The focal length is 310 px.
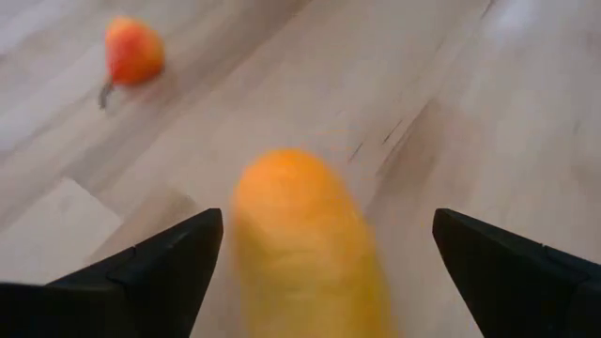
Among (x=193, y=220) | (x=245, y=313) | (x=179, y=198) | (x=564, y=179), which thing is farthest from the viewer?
(x=564, y=179)

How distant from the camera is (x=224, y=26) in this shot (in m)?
0.20

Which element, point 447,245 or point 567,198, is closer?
point 447,245

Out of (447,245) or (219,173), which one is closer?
(447,245)

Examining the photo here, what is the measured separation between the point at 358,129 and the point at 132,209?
125 millimetres

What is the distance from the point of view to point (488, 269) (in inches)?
3.15

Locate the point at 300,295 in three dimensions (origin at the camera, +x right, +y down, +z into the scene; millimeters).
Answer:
(-1, 46, 113)

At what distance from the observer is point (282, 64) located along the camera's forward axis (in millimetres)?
191

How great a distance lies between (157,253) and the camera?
0.232 feet

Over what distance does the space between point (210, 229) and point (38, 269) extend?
9.7 cm

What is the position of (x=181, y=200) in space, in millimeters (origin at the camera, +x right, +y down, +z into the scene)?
(-60, 14, 149)

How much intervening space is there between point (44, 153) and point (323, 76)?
0.16m

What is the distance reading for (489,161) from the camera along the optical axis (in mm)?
174

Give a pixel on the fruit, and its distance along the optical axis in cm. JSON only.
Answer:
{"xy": [300, 245], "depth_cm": 11.8}

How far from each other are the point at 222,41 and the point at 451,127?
6.00 inches

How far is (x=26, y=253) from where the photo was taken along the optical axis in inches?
5.25

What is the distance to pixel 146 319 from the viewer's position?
6.4 centimetres

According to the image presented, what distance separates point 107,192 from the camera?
0.15 metres
